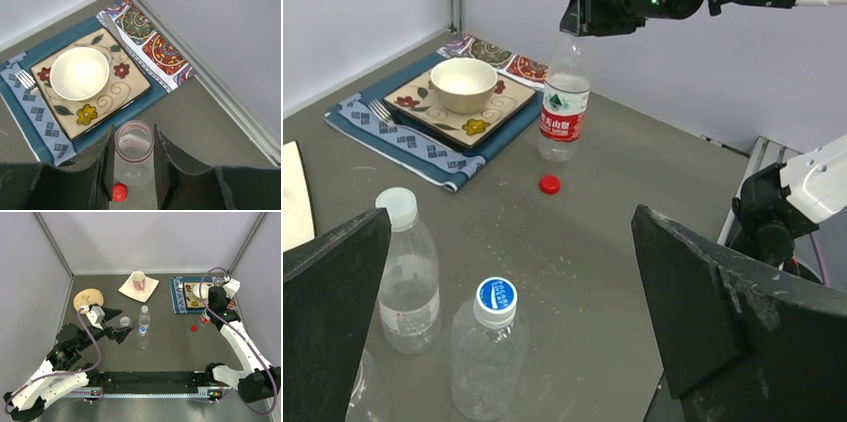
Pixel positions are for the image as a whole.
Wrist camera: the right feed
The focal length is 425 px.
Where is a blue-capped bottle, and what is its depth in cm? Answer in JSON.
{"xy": [487, 346], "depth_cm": 31.9}
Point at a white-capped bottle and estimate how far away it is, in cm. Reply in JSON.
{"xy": [406, 271], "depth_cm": 36.3}
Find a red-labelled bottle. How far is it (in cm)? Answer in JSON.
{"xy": [565, 114], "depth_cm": 62.1}
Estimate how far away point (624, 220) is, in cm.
63.2
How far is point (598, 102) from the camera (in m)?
0.842
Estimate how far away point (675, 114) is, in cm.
86.3
